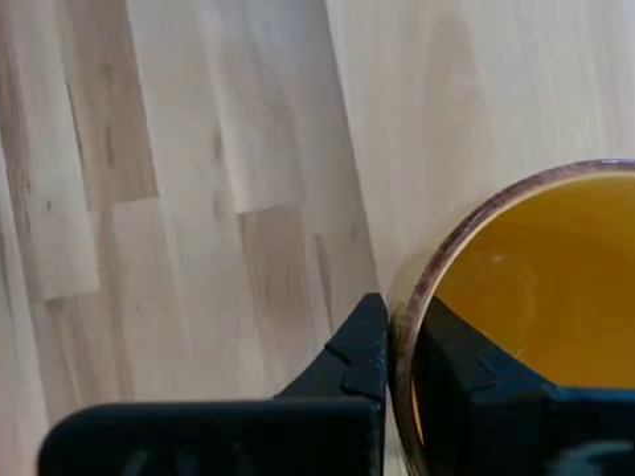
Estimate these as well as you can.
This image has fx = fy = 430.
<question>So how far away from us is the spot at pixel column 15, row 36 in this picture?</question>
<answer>From the viewpoint of this photo, the spot at pixel column 15, row 36 is 27.9 cm away.</answer>
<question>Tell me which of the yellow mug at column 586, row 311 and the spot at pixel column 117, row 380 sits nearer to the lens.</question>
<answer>In this photo, of the yellow mug at column 586, row 311 and the spot at pixel column 117, row 380, the one closer to the camera is the yellow mug at column 586, row 311.</answer>
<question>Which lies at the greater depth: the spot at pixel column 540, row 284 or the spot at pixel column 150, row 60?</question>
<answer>In this photo, of the spot at pixel column 540, row 284 and the spot at pixel column 150, row 60, the more distant one is the spot at pixel column 150, row 60.</answer>
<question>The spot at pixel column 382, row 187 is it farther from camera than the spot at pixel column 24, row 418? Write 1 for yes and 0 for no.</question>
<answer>0</answer>
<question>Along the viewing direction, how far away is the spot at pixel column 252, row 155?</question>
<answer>From the lens, the spot at pixel column 252, row 155 is about 26.8 cm away.</answer>
